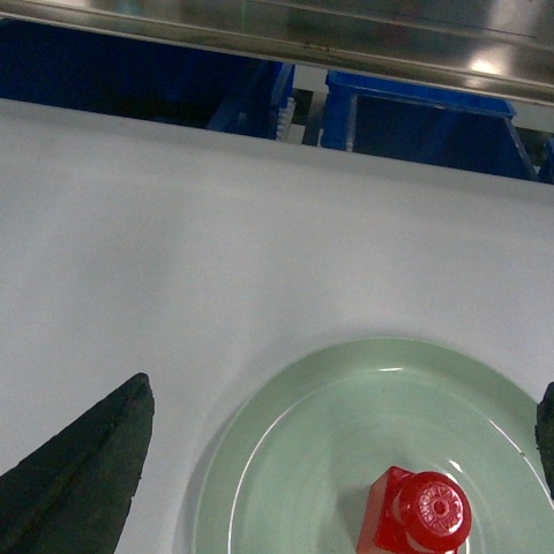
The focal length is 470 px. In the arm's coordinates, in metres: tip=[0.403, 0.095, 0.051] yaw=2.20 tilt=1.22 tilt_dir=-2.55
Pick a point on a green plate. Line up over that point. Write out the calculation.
Green plate: pixel (360, 409)
Spot straight below the gripper: (301, 524)
Error right in the image ≈ 0.029 m
Error up in the image ≈ 0.053 m
Image right, in the arm's axes = (cos(yaw), sin(yaw)) = (cos(2.20), sin(2.20)) = (-0.589, 0.808)
Image up, in the arm's axes = (-sin(yaw), cos(yaw)) = (-0.808, -0.589)
Move = error right · image right + error up · image up = 0.029 · (-0.589, 0.808) + 0.053 · (-0.808, -0.589) = (-0.060, -0.008) m
Target = tip + move = (0.403, 0.095) + (-0.060, -0.008) = (0.343, 0.087) m
Distance to move = √((-0.060)² + (-0.008)²) = 0.061 m
Lined up before the move (within 0.02 m)? 0.061 ≥ 0.02, so no
